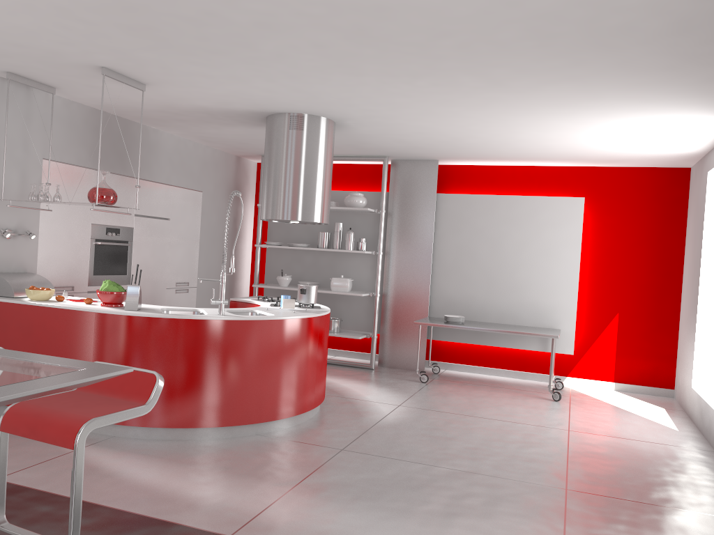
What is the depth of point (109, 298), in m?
4.555
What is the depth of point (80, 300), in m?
4.874
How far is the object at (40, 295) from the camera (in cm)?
471.5
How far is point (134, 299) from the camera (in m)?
4.427
